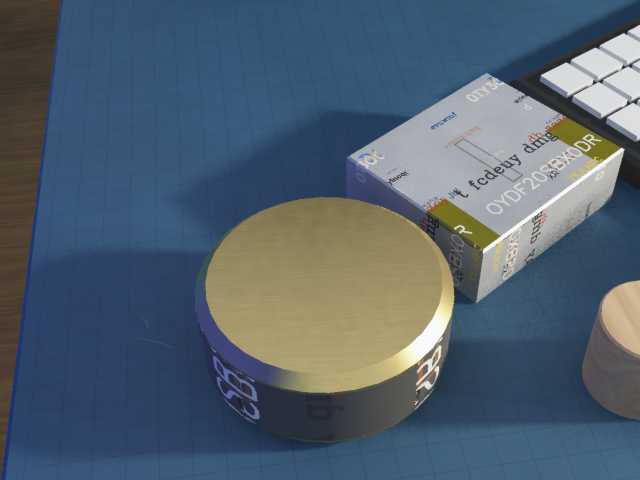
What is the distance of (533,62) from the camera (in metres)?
0.437

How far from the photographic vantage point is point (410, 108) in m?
0.414

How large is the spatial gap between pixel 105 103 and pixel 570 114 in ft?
0.689

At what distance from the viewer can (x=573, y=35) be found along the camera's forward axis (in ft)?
1.485

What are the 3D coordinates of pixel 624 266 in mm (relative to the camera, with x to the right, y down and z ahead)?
(115, 10, 343)

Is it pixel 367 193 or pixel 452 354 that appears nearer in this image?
pixel 452 354

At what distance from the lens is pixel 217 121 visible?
1.350 ft

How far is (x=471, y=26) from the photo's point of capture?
0.461 metres

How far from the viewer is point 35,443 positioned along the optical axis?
295mm

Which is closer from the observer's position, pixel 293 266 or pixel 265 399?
pixel 265 399

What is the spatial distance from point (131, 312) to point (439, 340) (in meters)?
0.118

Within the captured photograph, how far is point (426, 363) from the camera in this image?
11.09 inches

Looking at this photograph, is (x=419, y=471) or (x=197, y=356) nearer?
(x=419, y=471)

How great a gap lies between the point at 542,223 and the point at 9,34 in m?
1.446

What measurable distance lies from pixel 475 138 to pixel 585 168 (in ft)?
0.142

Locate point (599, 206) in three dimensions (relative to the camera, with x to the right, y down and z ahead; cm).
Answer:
(11.2, -1.3, 36.3)

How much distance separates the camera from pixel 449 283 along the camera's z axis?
0.970ft

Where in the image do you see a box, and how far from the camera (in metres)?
[487, 179], 0.337 metres
